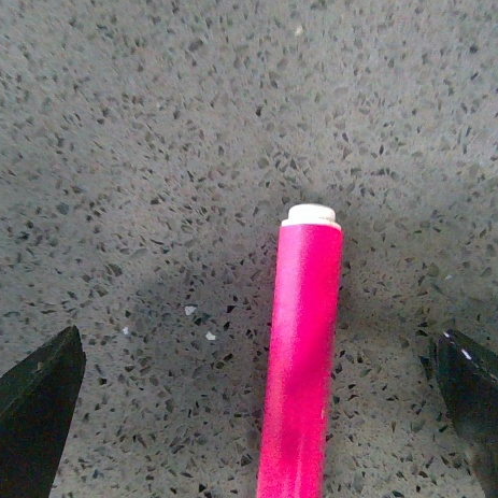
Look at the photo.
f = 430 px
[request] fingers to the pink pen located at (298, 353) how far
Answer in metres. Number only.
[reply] 0.01
